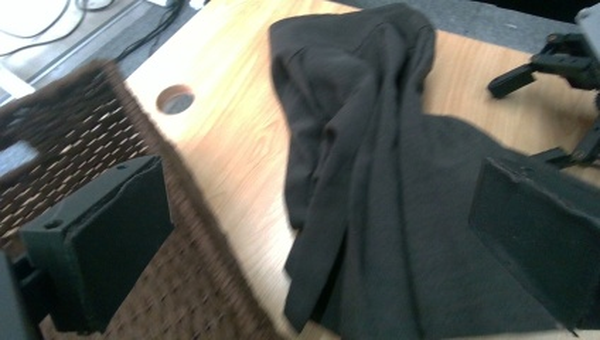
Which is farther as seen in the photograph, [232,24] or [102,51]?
[102,51]

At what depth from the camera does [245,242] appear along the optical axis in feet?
0.930

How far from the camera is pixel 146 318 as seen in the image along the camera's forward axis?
25.9cm

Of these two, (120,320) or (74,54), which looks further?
(74,54)

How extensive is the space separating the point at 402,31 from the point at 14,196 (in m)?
0.424

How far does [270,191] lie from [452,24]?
4.730 ft

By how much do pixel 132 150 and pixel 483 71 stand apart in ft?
1.338

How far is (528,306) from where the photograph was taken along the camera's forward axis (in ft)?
0.524

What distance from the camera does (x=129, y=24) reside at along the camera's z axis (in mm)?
1551

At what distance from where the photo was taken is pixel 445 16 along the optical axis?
1.395m

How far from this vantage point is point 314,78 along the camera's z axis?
31.1 cm

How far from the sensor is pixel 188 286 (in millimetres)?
269

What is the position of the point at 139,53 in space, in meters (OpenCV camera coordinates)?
(-0.757, -0.551, 1.436)

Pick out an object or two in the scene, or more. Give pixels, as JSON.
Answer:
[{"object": "cloth", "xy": [375, 184]}]

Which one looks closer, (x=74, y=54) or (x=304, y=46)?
(x=304, y=46)

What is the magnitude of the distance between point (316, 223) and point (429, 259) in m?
0.082

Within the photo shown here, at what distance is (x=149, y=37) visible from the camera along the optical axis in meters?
1.489

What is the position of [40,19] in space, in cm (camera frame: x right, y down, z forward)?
(-134.3, -78.1, 157.9)
